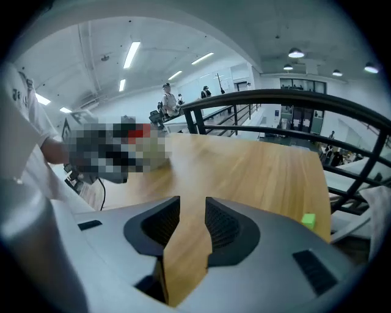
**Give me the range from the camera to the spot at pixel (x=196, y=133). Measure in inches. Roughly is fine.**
40 inches.

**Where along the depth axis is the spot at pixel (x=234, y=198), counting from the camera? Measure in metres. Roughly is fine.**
0.24 metres.

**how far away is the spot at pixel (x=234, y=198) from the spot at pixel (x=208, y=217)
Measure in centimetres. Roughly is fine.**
19 centimetres.

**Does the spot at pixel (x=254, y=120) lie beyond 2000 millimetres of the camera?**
Yes.

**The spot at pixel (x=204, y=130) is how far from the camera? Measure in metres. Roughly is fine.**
0.88 metres.

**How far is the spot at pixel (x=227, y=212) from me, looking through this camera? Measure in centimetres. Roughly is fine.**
7 centimetres.

